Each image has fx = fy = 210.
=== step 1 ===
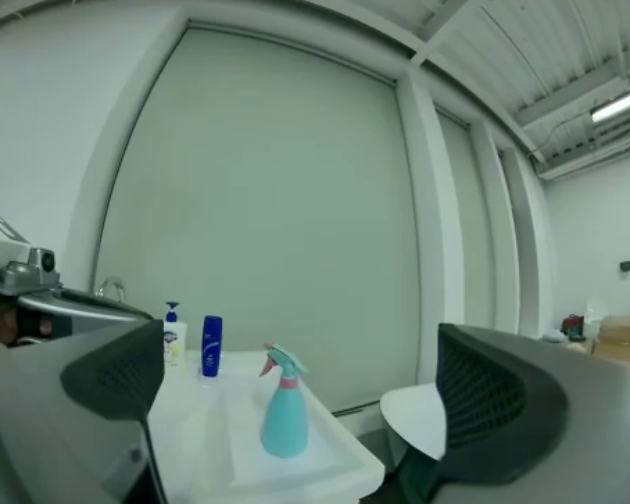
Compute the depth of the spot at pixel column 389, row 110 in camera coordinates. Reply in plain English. Maybe 126.2 centimeters.
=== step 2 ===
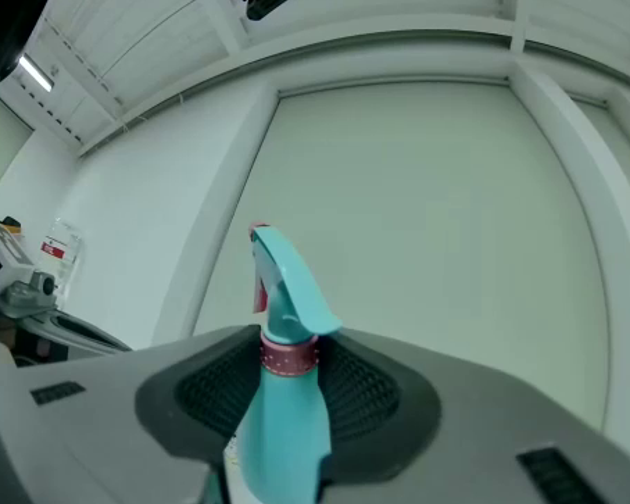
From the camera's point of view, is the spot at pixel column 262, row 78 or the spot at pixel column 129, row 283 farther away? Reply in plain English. It's the spot at pixel column 262, row 78.
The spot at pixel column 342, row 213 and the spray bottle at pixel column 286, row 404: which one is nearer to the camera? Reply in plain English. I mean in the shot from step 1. Closer: the spray bottle at pixel column 286, row 404
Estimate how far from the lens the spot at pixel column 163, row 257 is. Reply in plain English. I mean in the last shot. It's roughly 67.5 centimeters from the lens.
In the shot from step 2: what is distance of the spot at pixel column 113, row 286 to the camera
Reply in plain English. I'd say 69.1 centimeters.
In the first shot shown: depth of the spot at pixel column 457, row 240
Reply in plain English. I'd estimate 109.3 centimeters.
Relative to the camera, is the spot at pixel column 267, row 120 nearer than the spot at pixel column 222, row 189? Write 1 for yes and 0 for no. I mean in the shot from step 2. 0
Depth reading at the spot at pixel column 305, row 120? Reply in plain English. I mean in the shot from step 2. The spot at pixel column 305, row 120 sits about 105.7 centimeters away.
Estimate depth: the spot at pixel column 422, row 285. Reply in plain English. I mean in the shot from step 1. Around 111.8 centimeters.
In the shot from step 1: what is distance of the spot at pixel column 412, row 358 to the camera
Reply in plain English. 107.5 centimeters from the camera.
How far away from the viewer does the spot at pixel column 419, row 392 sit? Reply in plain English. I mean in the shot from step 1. 84.6 centimeters.
